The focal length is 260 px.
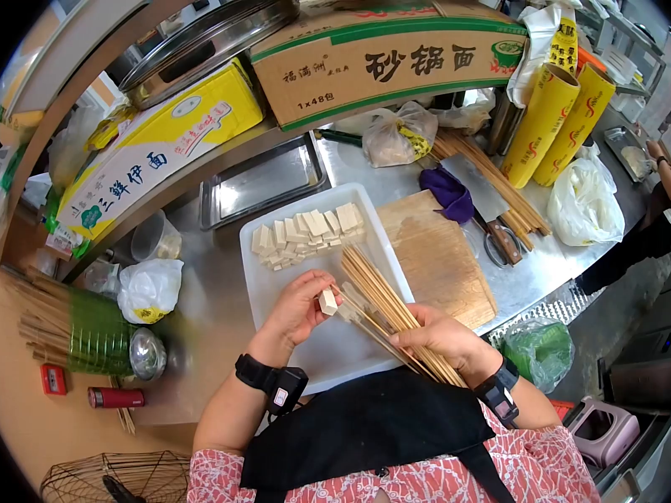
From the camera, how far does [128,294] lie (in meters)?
0.48

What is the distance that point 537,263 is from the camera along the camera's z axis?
50.3 cm

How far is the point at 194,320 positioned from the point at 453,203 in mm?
819

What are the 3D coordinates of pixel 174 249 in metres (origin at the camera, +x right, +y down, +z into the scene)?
(-0.490, -0.009, 0.677)

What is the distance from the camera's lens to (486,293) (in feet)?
1.56

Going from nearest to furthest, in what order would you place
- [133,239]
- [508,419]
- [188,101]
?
[508,419]
[188,101]
[133,239]

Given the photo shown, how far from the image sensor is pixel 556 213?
1.657 ft

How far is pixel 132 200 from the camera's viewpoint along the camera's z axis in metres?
0.39

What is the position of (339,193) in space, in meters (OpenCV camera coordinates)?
(0.007, -0.118, 0.514)

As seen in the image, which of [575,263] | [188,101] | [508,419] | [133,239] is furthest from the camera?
[133,239]

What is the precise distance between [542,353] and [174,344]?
1596 mm

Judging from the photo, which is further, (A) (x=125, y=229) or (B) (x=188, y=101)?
(A) (x=125, y=229)

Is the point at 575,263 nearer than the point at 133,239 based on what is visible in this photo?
Yes

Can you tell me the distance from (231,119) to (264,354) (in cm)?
35.6

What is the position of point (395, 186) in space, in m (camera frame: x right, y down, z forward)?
(0.159, -0.175, 0.665)

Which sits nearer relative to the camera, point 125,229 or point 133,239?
point 125,229

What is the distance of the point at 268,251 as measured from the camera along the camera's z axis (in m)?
0.51

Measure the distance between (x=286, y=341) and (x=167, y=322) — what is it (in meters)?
0.54

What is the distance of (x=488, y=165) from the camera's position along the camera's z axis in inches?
23.23

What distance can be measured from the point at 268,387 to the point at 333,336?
22.1cm

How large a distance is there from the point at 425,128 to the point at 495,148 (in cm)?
23.8

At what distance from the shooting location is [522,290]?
0.48 m

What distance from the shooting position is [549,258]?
501mm
